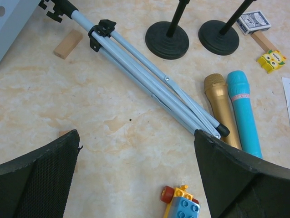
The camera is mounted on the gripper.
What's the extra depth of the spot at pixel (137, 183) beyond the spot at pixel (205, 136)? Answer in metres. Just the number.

0.222

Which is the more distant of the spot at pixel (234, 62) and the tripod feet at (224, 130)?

spot at pixel (234, 62)

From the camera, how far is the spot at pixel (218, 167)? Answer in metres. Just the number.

0.106

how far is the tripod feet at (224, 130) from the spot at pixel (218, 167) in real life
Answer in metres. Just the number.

0.293

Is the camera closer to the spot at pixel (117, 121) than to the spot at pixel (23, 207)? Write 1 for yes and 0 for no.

0

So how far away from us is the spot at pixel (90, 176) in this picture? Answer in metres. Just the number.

0.339

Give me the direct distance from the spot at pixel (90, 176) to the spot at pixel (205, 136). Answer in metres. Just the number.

0.269

